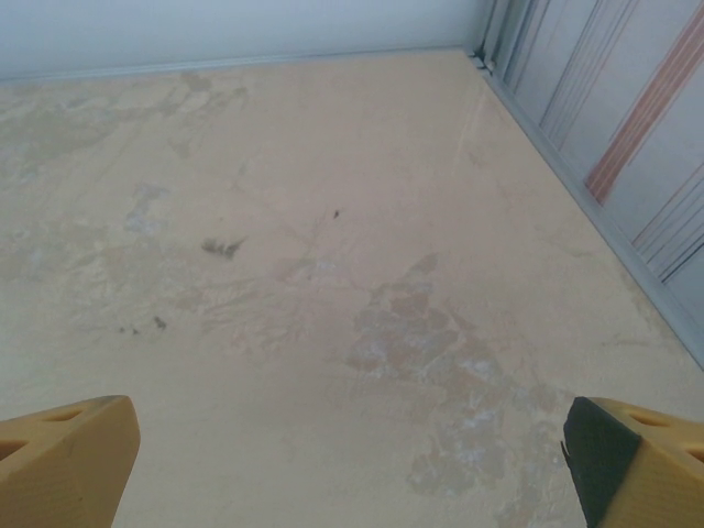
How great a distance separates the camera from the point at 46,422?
78 millimetres

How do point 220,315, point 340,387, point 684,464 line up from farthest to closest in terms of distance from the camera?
point 220,315 > point 340,387 > point 684,464

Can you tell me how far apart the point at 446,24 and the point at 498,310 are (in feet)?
1.593

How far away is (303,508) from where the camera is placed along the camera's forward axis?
23.8 cm

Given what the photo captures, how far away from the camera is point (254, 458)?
0.830 ft

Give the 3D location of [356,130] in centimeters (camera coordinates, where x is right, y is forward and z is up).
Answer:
(0.8, 44.4, 13.4)

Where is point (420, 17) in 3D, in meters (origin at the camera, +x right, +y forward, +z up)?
(0.100, 0.606, 0.344)

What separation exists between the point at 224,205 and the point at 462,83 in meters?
0.320

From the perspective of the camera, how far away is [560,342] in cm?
30.7

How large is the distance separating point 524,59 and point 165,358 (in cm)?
53.9

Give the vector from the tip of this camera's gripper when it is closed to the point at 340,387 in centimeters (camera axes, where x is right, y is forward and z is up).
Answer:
(-0.7, 18.7, -4.8)

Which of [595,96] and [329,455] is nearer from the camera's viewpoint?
[329,455]

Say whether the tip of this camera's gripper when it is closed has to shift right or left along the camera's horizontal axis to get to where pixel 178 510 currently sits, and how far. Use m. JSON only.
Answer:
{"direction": "left", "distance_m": 0.094}

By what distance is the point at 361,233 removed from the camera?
14.19 inches

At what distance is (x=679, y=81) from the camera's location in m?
0.359

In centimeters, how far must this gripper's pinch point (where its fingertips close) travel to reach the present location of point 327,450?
18.2

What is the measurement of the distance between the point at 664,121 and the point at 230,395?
420mm

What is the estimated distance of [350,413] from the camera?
0.271 m

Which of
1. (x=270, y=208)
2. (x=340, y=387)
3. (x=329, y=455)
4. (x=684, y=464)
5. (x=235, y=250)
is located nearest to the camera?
(x=684, y=464)

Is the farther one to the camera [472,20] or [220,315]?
[472,20]

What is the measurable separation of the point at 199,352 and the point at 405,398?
0.459 feet

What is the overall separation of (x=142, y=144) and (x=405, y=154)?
0.254 m

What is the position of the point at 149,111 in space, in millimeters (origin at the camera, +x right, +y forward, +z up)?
(-208, 448, 156)

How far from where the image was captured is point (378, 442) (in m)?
0.261

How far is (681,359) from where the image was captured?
304mm

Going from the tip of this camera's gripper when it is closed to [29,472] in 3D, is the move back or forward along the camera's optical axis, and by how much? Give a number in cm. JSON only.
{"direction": "back", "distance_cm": 2.9}

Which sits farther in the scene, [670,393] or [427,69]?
[427,69]
